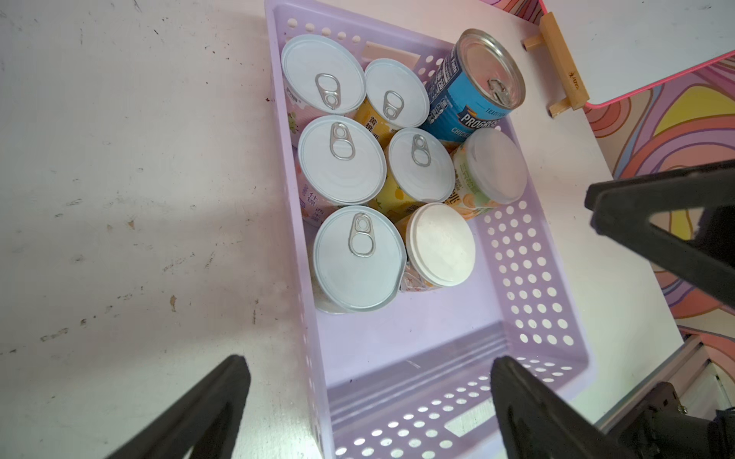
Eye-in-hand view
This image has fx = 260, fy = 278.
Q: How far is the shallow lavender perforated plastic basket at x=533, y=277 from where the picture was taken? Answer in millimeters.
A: The shallow lavender perforated plastic basket at x=533, y=277 sits about 277 millimeters away.
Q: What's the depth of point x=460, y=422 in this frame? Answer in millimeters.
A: That's 208 millimeters.
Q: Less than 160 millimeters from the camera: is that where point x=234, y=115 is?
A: no
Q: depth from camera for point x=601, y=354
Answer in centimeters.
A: It's roughly 36.9 centimeters from the lens.
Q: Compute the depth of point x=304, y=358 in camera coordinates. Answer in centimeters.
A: That's 21.0 centimeters.
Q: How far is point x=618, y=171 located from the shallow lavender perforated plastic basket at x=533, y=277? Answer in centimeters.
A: That's roughly 55.0 centimeters.
